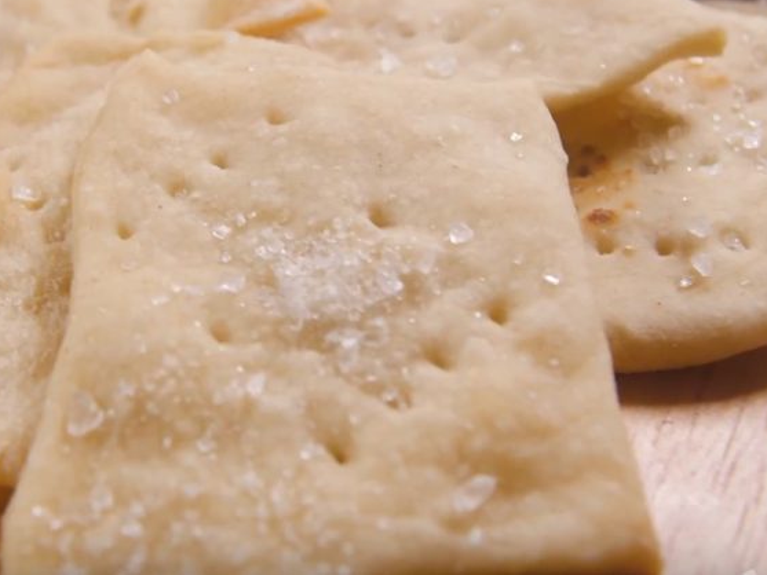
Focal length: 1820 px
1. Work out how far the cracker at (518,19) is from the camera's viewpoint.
Approx. 210 millimeters.
